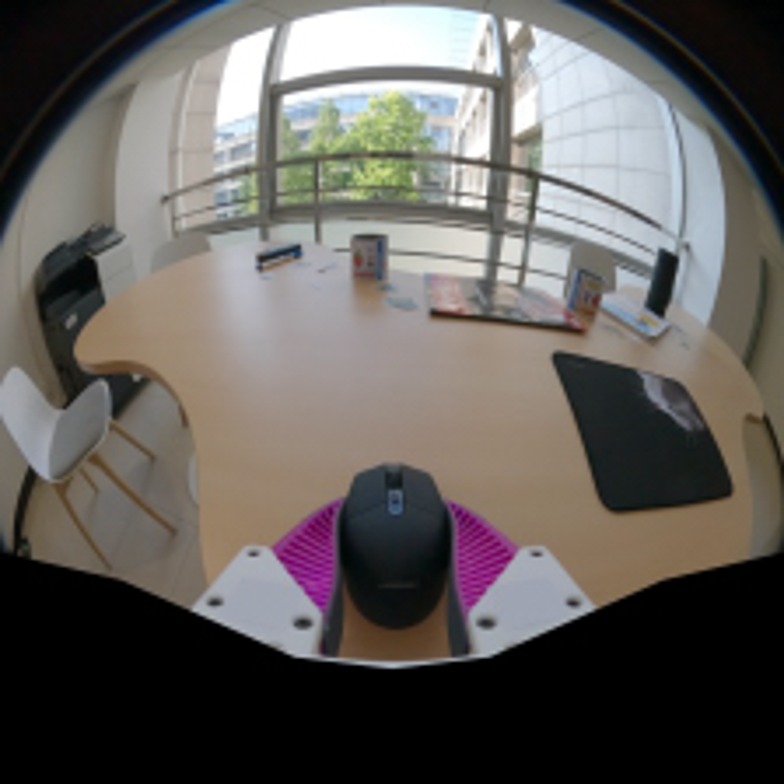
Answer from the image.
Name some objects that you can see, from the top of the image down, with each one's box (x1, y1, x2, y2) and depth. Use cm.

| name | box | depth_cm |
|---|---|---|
| white chair | [150, 234, 210, 273] | 112.5 |
| small card box | [350, 234, 388, 280] | 53.2 |
| white chair | [564, 242, 616, 298] | 120.0 |
| small card box | [567, 270, 606, 315] | 47.8 |

